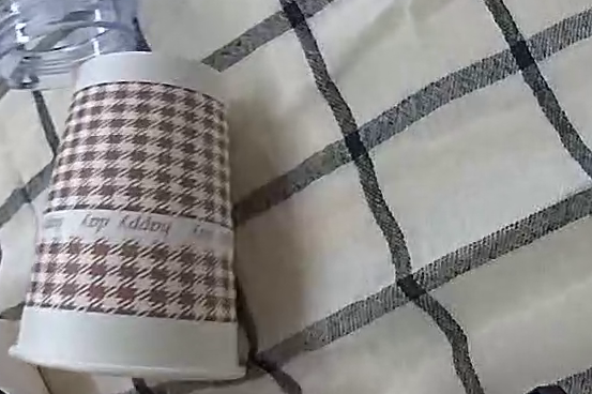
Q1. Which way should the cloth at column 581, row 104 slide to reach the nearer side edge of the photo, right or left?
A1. Right

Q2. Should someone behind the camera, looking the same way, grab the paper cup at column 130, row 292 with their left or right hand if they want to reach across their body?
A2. Right

